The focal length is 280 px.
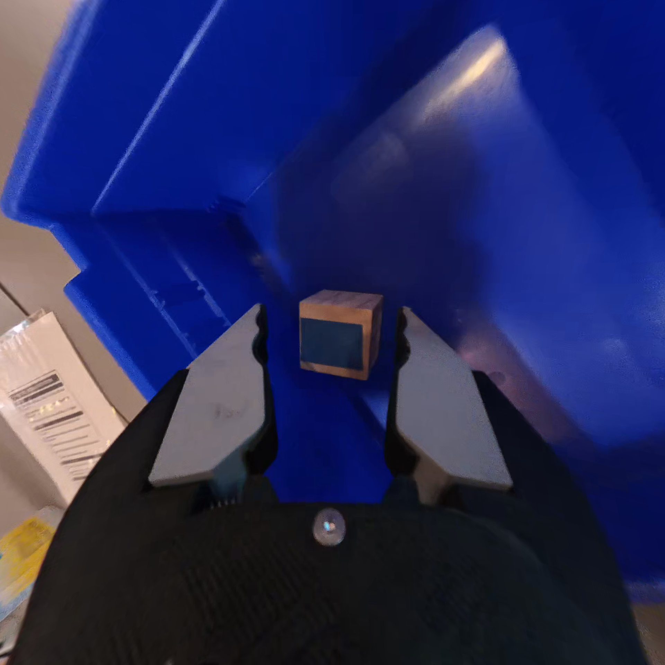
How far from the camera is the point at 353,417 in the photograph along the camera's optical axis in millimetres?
193

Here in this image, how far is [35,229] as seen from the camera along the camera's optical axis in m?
0.244

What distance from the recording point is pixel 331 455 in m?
0.162

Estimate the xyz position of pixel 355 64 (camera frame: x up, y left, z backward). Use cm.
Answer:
(12.6, -1.1, -13.1)

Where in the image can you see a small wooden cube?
[338,334]

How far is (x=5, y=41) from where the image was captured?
196mm

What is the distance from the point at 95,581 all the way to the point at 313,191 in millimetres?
173

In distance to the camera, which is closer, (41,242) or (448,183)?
(448,183)

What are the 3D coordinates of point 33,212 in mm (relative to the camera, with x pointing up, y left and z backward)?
(45, 112, -105)

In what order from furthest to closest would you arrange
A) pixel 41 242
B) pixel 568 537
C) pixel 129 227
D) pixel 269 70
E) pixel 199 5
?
pixel 41 242 → pixel 129 227 → pixel 269 70 → pixel 199 5 → pixel 568 537

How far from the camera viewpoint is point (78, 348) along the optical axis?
0.920 feet

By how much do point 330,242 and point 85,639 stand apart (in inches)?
6.55

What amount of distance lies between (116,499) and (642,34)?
0.648ft

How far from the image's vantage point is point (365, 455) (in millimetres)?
183

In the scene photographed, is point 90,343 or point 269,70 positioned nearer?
point 269,70

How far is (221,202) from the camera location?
0.160 meters

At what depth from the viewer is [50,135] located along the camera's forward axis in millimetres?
87

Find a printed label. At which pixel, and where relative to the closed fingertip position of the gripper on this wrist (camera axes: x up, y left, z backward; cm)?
(46, 403), offset (-9.7, 33.3, -17.2)

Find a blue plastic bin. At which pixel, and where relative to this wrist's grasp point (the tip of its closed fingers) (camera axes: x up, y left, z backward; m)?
(450, 223), offset (0.044, -0.063, 0.005)

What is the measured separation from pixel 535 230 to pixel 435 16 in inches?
4.18
